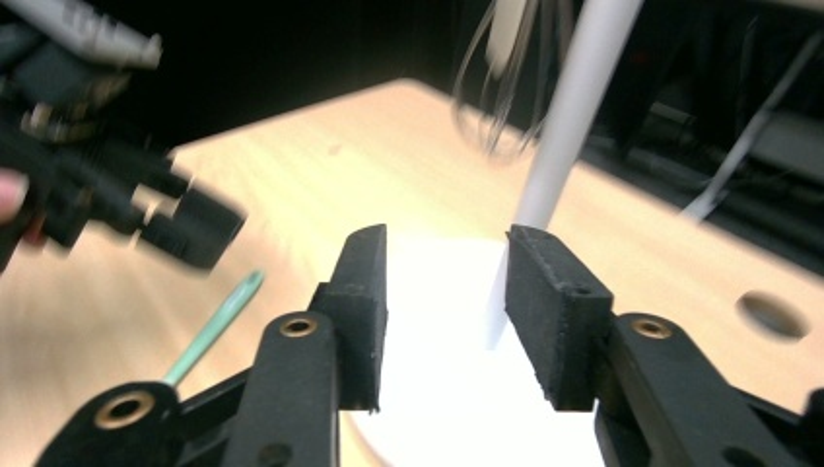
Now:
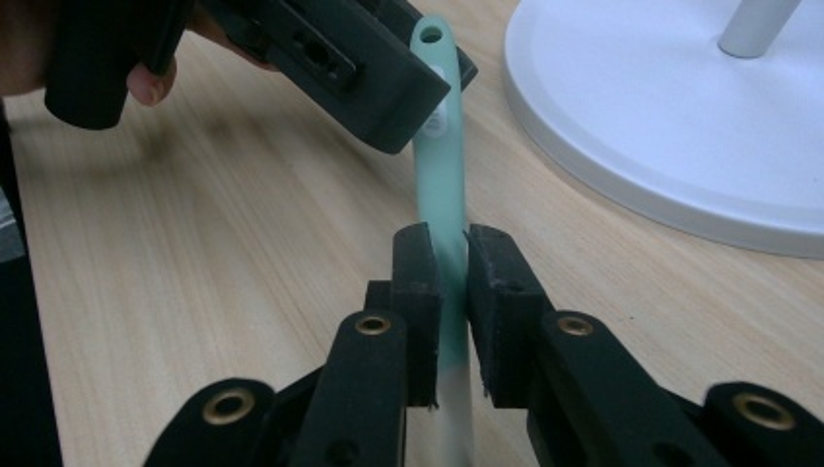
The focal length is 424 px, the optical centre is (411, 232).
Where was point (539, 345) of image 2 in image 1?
on the gripper
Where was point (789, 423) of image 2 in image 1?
on the gripper
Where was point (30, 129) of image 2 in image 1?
out of view
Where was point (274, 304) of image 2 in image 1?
out of view
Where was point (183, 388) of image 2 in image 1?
out of view
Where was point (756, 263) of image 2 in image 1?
out of view
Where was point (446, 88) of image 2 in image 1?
moved
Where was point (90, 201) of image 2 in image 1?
out of view
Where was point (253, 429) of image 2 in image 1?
on the gripper
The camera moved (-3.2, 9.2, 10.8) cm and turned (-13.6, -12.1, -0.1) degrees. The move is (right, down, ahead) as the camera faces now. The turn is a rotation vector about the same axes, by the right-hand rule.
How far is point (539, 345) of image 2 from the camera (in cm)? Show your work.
Match in image 1: it moves with the camera, so can't triangulate
Depth by eye ≈ 7.0 cm
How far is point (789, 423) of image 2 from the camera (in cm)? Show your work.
Match in image 1: it moves with the camera, so can't triangulate
Depth by eye ≈ 5.3 cm
